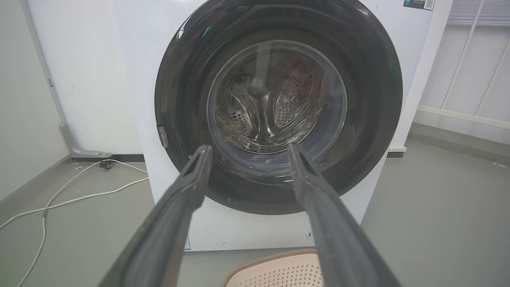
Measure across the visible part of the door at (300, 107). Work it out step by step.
Physical size ~ 48.6 cm
Edges: (155, 107), (401, 107)
Size in pixels = 401 - 155 = 246 px
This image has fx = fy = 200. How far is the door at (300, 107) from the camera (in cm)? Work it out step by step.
Depth = focal length * physical size / size in pixels = 200 * 48.6 / 246 = 39.5 cm
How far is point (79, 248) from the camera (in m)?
0.64
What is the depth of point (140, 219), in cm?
75.7
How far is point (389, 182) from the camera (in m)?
1.01
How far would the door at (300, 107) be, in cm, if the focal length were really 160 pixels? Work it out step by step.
Depth = focal length * physical size / size in pixels = 160 * 48.6 / 246 = 31.6 cm
